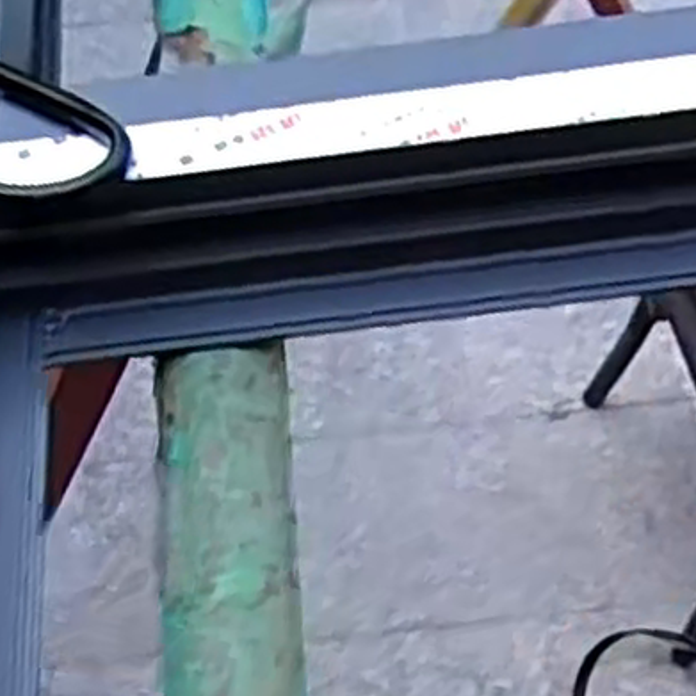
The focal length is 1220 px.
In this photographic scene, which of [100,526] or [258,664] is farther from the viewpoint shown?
[100,526]

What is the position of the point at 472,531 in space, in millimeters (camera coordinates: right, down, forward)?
(169, 250, 1642)

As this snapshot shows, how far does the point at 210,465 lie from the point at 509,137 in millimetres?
161

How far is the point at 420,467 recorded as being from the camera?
1711 mm

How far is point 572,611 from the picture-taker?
1560 millimetres

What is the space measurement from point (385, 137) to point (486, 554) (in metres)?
1.239

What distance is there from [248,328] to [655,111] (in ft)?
0.565

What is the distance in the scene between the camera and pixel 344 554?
164.7 cm

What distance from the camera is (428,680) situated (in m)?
1.522

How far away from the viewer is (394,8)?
2213 mm

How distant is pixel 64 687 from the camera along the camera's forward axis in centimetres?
153.8

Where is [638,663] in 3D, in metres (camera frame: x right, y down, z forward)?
(0.362, 0.392, 1.487)

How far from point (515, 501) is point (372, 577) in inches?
8.63

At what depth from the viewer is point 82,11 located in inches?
90.13

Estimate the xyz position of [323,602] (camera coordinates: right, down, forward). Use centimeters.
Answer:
(-3.3, 34.0, 160.5)

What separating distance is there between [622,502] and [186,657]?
1273 millimetres

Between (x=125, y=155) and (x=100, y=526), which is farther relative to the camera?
(x=100, y=526)

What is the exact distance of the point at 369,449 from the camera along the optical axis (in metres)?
1.747

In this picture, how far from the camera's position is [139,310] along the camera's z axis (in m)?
0.494

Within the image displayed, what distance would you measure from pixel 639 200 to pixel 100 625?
1342mm
